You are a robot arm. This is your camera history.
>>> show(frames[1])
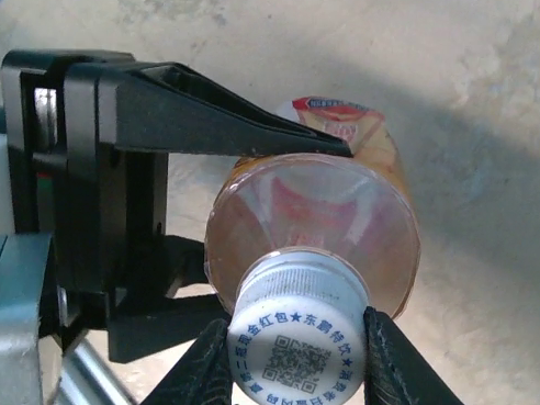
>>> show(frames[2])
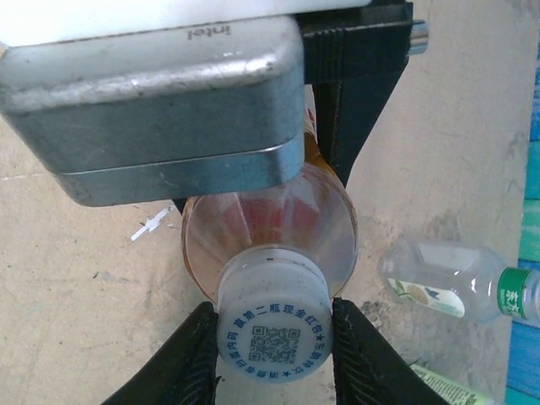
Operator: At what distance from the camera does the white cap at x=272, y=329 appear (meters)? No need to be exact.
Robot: 0.09
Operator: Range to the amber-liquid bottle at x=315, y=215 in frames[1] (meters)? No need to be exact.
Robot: 0.12
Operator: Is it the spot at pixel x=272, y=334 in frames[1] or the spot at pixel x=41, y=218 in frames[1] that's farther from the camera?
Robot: spot at pixel x=41, y=218 in frames[1]
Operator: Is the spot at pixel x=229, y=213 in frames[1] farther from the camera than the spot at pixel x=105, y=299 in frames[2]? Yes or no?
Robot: no
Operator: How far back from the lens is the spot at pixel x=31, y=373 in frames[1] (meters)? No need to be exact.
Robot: 0.08
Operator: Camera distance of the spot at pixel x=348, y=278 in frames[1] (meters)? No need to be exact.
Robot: 0.09
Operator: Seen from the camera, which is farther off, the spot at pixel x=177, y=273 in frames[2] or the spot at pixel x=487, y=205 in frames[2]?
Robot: spot at pixel x=487, y=205 in frames[2]
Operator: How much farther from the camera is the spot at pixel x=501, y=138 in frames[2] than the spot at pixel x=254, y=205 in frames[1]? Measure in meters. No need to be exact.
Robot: 0.41
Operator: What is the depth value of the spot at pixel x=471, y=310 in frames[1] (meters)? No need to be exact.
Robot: 0.25
